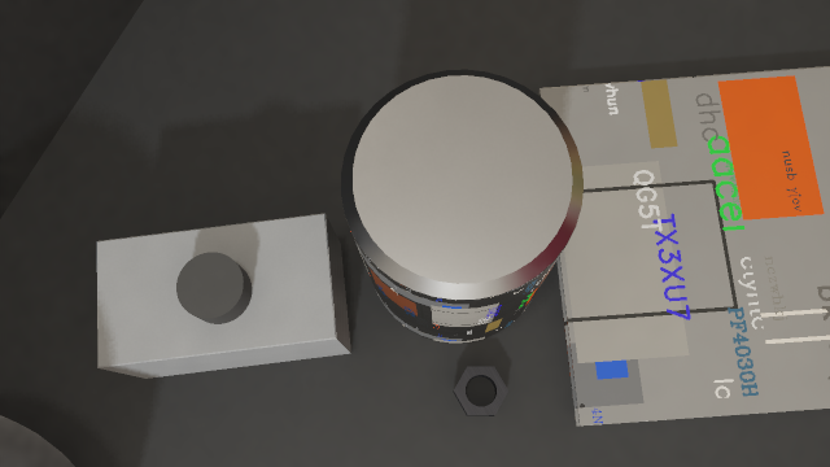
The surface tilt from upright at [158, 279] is 90°.
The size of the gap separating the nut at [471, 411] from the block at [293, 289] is 1.8 inches.
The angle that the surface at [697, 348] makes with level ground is 0°.
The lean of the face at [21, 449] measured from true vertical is 3°.
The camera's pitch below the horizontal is 75°.
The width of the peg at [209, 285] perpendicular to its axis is 0.9 inches.
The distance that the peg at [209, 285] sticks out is 0.5 inches.
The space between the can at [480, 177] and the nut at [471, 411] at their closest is 0.4 inches.
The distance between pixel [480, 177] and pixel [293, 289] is 3.7 inches.
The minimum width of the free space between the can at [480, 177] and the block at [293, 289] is 0.5 inches.
